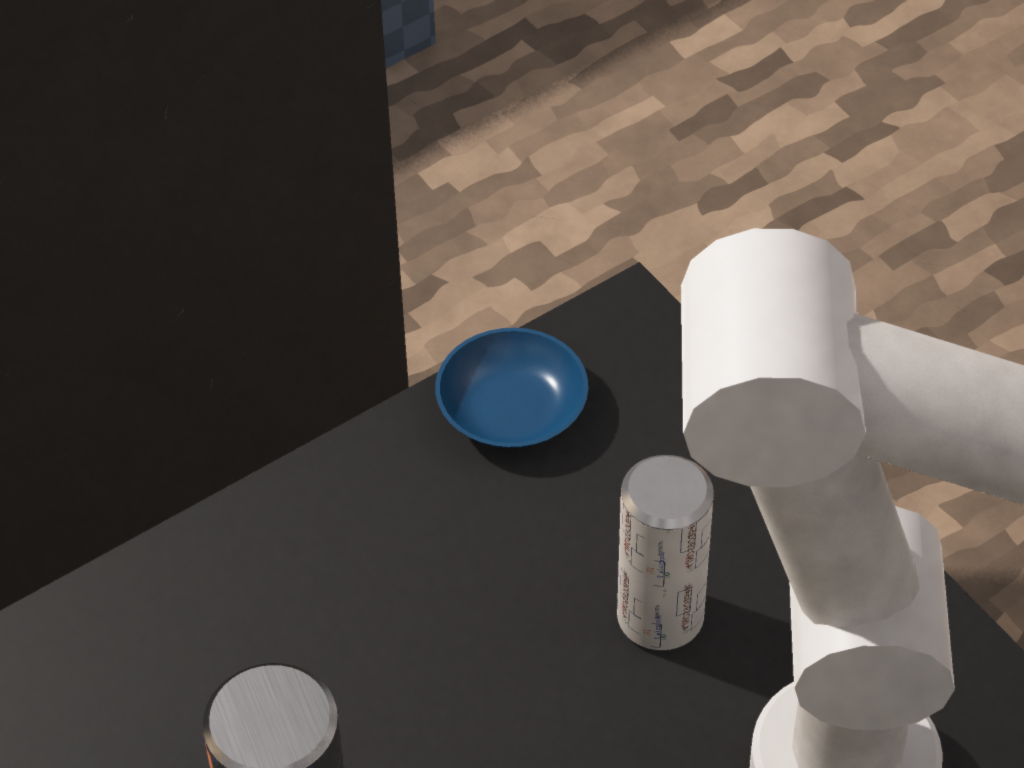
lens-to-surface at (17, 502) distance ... 2.10 m
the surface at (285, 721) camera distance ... 1.41 m
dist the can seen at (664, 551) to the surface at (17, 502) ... 0.79 m
